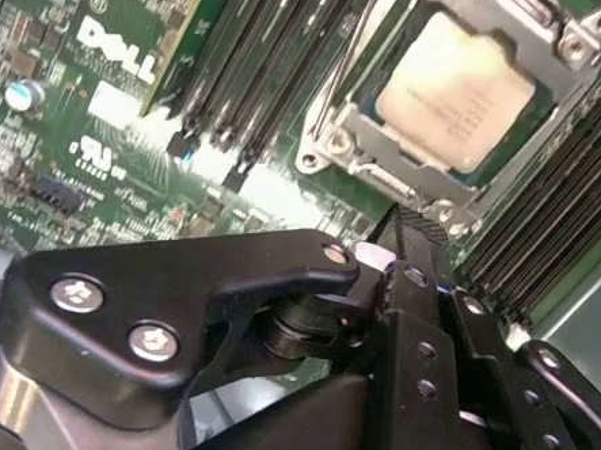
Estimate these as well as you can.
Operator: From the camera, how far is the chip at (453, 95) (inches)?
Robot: 7.1 inches
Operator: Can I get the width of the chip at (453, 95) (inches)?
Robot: 1.7 inches
